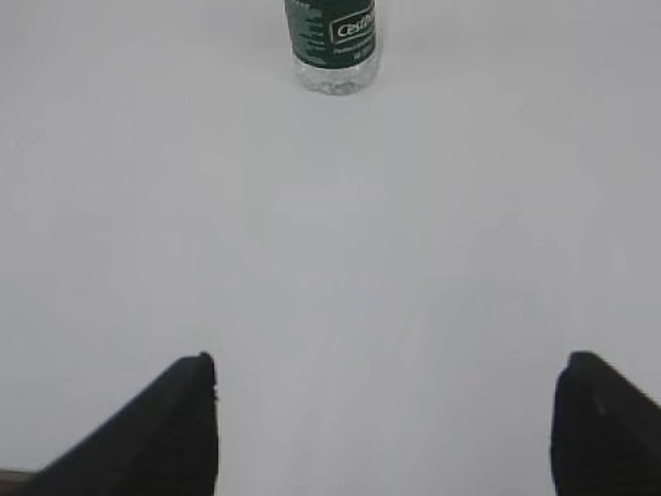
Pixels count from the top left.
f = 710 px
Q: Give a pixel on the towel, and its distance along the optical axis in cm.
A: I don't see any towel in this image.
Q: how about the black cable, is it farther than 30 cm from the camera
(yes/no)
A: No black cable in view, so I can't say.
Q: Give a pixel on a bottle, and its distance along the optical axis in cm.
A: (329,16), 44 cm
